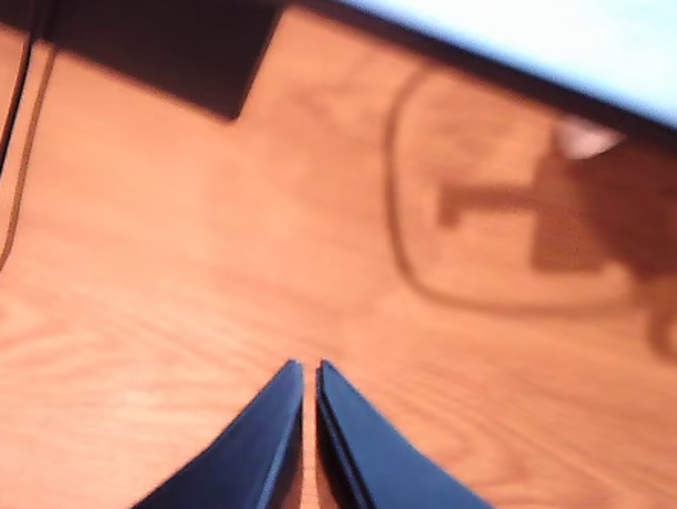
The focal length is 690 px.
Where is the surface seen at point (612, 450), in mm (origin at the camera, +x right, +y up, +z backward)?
(128, -92, -340)

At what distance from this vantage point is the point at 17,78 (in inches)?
13.72

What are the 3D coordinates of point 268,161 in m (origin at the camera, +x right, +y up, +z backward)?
(-0.035, 0.047, -0.346)

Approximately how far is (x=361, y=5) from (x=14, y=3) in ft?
0.720

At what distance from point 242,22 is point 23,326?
19.1 centimetres

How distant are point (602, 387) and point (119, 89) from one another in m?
0.279

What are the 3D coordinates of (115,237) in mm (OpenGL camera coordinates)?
(-114, 9, -349)

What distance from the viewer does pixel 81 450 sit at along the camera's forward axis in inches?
13.76

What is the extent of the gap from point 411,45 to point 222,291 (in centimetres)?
16.8

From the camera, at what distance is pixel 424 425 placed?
0.343m

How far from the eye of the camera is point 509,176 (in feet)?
1.121

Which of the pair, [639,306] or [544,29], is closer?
[544,29]

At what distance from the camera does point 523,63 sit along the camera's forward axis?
0.218 meters

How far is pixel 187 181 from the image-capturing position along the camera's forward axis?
13.69 inches

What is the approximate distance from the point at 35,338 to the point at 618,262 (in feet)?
0.952

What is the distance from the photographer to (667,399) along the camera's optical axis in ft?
1.111

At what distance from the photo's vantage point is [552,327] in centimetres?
34.1

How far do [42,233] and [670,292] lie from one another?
30.9 cm

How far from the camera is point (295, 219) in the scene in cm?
34.6

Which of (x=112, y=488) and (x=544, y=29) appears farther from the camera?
(x=112, y=488)

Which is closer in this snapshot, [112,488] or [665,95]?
[665,95]
